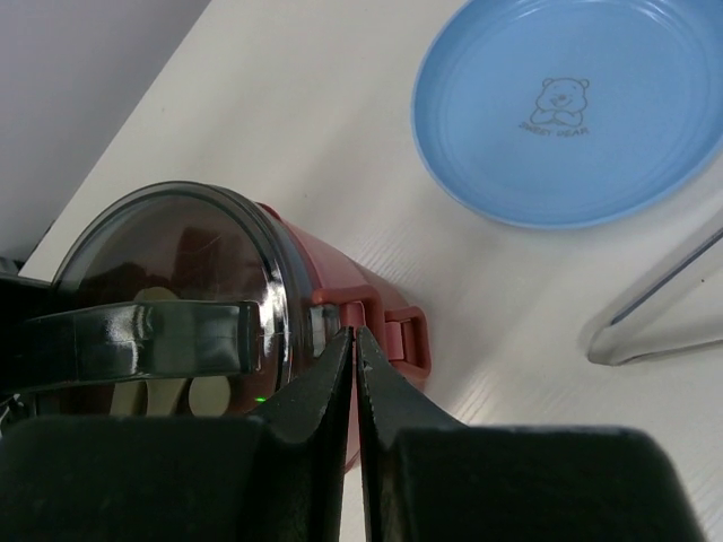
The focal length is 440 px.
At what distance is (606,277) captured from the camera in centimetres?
27.4

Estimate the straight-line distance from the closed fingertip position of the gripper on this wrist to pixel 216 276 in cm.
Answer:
6.0

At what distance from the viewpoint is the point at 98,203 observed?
0.492 m

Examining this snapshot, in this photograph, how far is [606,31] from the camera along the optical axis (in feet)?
0.979

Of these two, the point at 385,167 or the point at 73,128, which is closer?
the point at 385,167

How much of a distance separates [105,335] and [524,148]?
27.7cm

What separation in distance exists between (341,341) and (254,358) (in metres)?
0.035

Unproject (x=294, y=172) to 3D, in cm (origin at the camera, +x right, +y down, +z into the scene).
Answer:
(-5.9, -9.0, 38.9)

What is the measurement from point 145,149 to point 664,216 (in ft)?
1.576

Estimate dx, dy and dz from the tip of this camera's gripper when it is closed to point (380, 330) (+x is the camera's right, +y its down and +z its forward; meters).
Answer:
(0.011, 0.002, 0.031)

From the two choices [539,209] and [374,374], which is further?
[539,209]

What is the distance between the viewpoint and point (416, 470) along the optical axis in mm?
34

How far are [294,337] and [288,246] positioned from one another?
3.5cm

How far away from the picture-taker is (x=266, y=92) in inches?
16.63

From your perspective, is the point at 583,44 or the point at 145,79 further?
the point at 145,79

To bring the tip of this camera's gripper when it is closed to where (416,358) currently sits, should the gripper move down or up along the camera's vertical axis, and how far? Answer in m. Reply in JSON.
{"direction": "down", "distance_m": 0.024}

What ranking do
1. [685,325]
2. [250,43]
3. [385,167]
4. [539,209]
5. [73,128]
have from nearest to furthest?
1. [685,325]
2. [539,209]
3. [385,167]
4. [250,43]
5. [73,128]

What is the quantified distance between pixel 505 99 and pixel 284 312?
0.834ft

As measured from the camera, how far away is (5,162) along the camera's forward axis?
510 millimetres

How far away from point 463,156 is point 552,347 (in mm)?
147

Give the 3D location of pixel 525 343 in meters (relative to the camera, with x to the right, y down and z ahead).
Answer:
(0.106, 0.044, 0.285)

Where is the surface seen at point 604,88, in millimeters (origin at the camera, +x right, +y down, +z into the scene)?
(163, -125, 293)

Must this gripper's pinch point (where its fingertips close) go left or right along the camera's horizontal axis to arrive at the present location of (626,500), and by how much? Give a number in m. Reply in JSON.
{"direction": "right", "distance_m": 0.022}

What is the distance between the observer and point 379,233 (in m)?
0.343

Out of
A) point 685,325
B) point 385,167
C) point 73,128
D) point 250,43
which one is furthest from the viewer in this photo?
point 73,128

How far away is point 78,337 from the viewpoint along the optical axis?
160 mm

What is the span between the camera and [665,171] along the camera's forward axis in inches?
10.42
